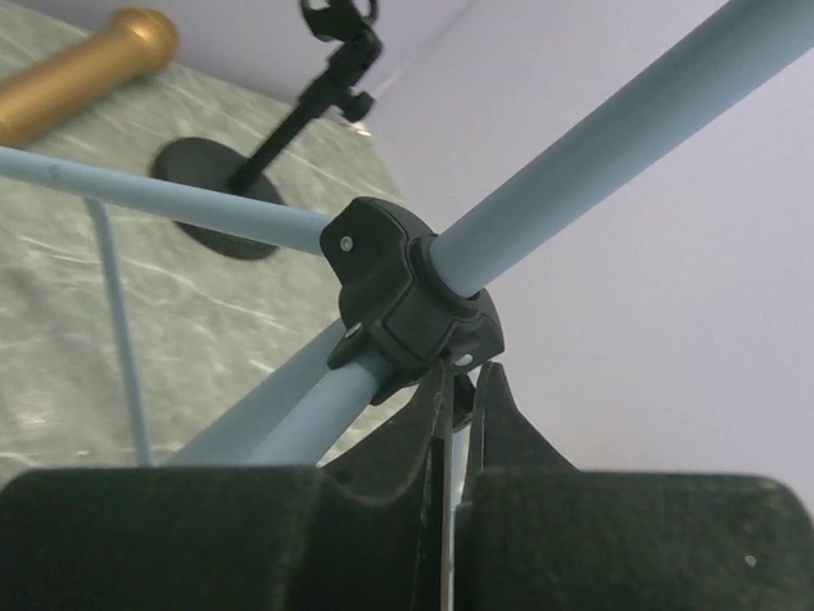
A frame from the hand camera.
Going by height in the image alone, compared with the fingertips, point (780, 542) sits lower.
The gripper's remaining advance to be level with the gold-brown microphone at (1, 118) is 0.204 m.
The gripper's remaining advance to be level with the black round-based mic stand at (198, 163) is 0.284 m.
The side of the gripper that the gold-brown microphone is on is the left.
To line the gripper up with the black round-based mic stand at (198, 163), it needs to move 0.225 m left.
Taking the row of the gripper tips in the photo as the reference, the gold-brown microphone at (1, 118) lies above it.
